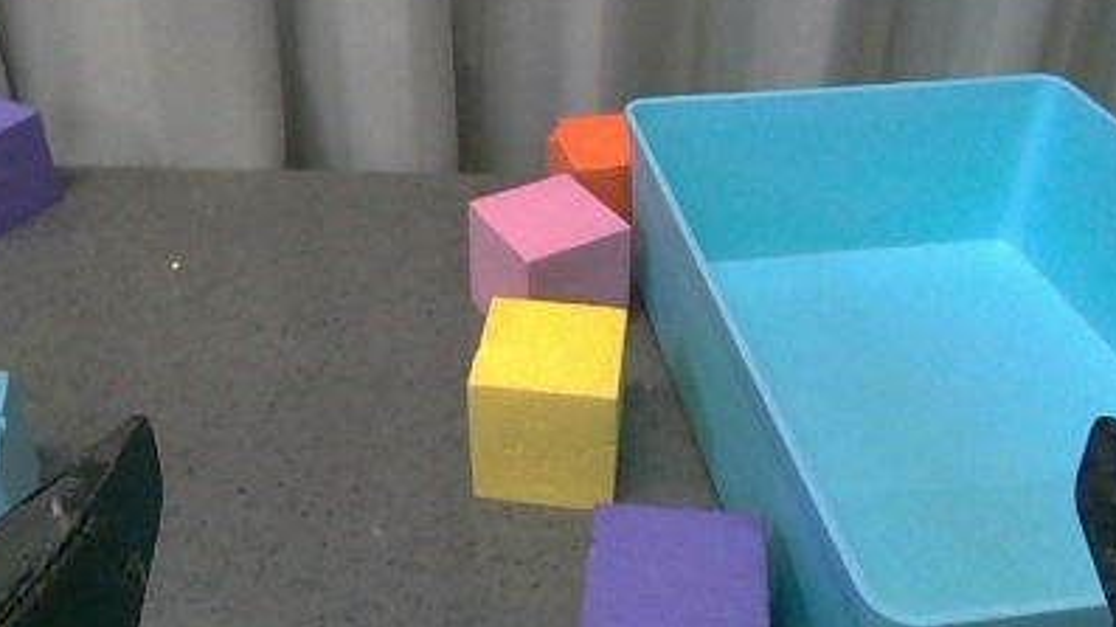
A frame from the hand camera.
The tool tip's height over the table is 27.7 centimetres.
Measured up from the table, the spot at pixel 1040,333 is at 0.0 centimetres.
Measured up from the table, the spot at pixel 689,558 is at 5.7 centimetres.
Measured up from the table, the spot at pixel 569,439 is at 3.7 centimetres.
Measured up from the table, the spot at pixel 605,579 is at 5.7 centimetres.
